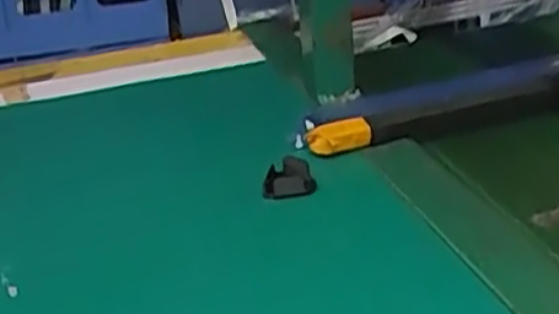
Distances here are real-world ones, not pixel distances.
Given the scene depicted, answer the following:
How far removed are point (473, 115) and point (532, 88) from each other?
59 mm

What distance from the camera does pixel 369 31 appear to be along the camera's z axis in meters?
0.945

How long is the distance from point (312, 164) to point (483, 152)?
0.161m

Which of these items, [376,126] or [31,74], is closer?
[376,126]

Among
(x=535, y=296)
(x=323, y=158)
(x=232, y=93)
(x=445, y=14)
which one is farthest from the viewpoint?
(x=445, y=14)

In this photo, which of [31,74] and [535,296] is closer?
[535,296]

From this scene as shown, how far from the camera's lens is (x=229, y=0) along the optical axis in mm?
901

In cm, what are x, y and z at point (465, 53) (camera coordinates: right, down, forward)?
(22.9, -12.8, 96.8)

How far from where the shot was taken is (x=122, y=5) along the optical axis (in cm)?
85.8

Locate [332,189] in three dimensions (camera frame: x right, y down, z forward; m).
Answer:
(0.040, 0.025, 0.597)

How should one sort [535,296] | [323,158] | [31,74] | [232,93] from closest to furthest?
[535,296]
[323,158]
[31,74]
[232,93]

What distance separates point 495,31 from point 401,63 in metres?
0.179

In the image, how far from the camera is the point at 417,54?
91.4 cm

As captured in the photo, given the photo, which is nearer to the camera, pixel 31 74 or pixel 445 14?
pixel 31 74

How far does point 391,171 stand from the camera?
629 mm

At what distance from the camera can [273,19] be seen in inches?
35.96

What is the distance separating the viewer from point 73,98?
0.802 m

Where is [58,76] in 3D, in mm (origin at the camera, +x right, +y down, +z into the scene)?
(-227, -82, 808)

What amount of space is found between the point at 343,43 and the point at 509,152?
17.6 centimetres

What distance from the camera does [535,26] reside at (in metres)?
1.000

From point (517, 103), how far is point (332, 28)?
0.575ft

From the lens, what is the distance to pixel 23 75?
803mm

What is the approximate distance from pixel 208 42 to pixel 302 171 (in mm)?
348
